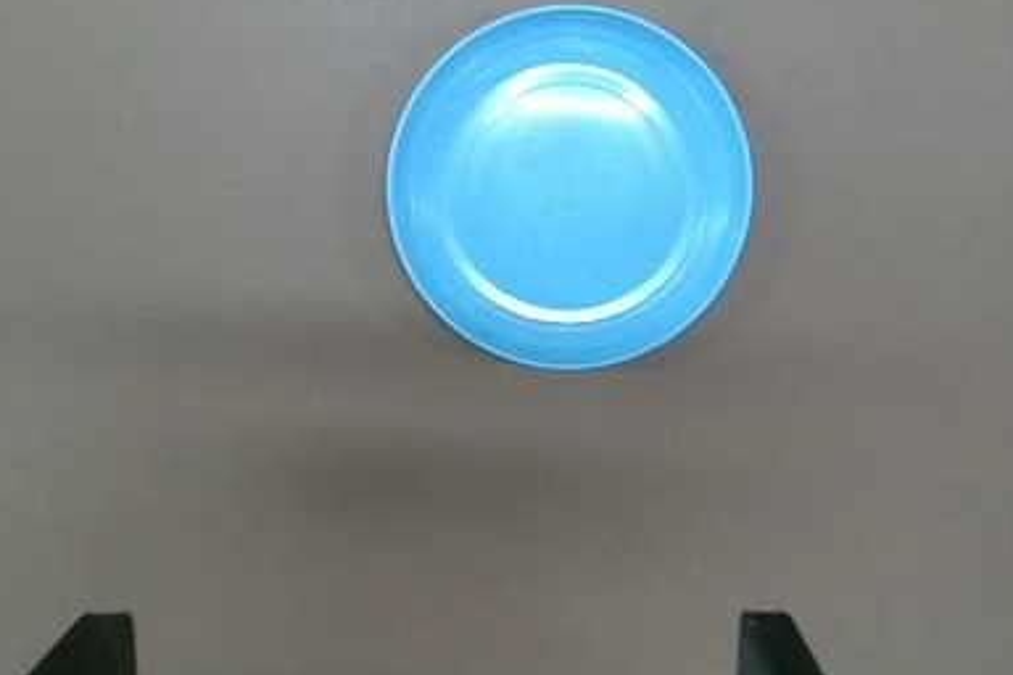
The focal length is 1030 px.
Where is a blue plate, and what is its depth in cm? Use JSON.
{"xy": [571, 185], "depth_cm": 57.3}
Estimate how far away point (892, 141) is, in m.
0.58
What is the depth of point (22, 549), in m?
0.59
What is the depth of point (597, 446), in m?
0.60
